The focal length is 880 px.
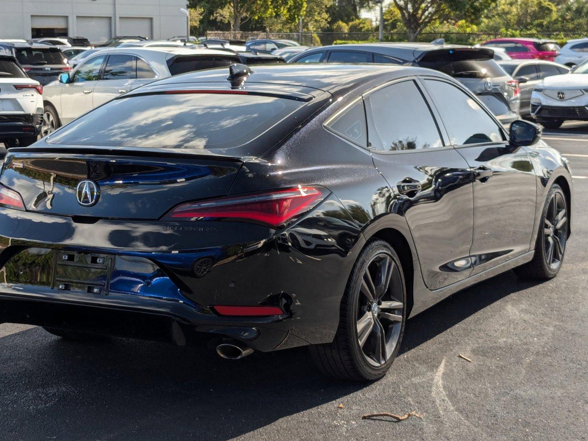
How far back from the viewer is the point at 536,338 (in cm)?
505

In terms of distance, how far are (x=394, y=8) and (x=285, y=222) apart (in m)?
66.8

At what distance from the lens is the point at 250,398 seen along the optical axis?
4148 mm

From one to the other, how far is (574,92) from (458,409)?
49.4 feet

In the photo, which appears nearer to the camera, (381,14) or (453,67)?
(453,67)

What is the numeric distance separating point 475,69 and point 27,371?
9519mm

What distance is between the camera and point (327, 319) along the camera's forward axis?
393 centimetres

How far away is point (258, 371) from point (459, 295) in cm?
201

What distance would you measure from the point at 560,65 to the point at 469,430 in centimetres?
1909

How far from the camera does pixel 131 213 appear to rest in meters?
3.72

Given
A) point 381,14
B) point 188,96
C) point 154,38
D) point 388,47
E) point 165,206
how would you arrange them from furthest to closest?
point 154,38, point 381,14, point 388,47, point 188,96, point 165,206

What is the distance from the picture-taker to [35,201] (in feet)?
13.1

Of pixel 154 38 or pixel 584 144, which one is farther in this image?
pixel 154 38

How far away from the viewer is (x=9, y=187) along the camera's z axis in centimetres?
414

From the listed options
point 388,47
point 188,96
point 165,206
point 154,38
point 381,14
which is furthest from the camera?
point 154,38

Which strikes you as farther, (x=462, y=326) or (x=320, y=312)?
(x=462, y=326)

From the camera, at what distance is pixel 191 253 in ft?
11.9

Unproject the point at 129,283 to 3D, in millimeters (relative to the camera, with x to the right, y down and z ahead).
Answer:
(-692, 264, 3703)

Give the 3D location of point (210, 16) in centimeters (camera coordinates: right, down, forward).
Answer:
(-596, -1458, 6283)

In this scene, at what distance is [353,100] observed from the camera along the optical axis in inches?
177

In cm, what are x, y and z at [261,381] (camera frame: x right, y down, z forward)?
(-16, 80, 438)

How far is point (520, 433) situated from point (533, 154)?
271cm

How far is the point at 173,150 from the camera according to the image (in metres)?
3.91
